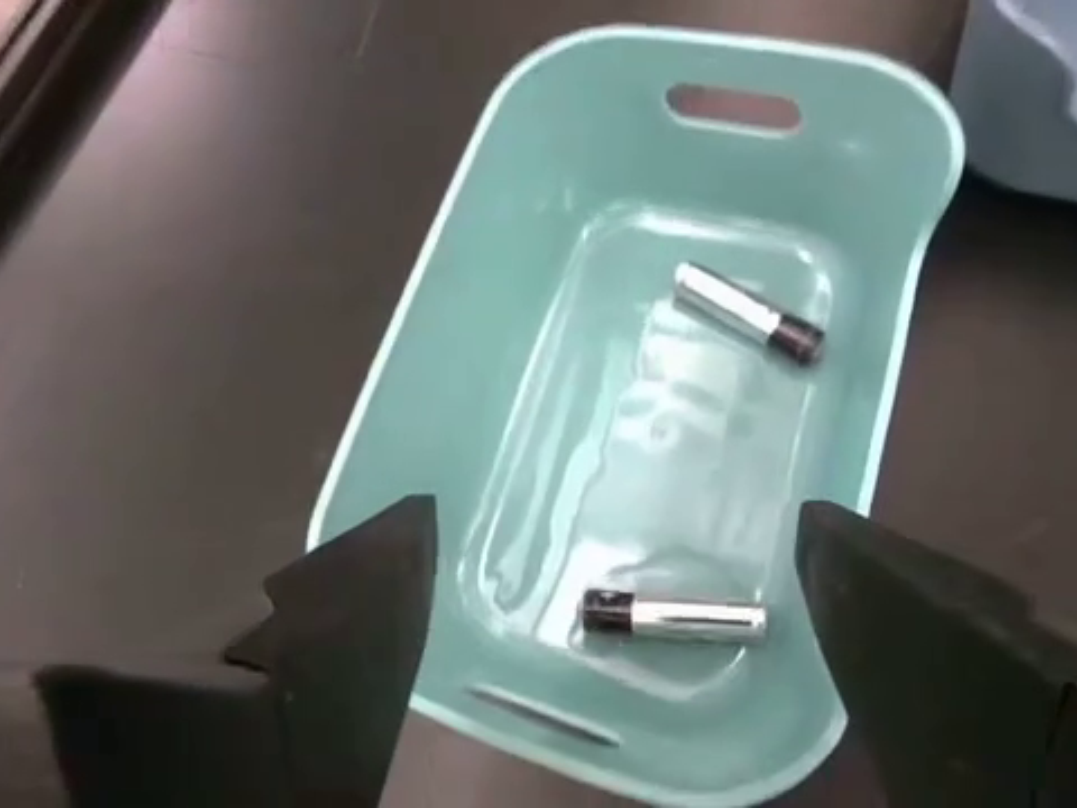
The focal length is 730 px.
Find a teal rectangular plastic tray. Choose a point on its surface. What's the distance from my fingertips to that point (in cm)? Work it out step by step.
Where the fingertips would meet: at (621, 538), depth: about 11.0 cm
Teal rectangular plastic tray: at (620, 445), depth: about 18.9 cm
Forward = object depth - fingertip depth = 18.9 - 11.0 = 7.9 cm
Right of the fingertips: about 0.7 cm
Down from the fingertips: about -1.0 cm
Straight-line distance = sqrt(forward^2 + right^2 + down^2) = sqrt(7.9^2 + 0.7^2 + (-1.0)^2) = 8.0 cm
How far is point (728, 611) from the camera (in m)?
0.17
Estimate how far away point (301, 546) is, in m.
0.20
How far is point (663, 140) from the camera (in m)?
0.19
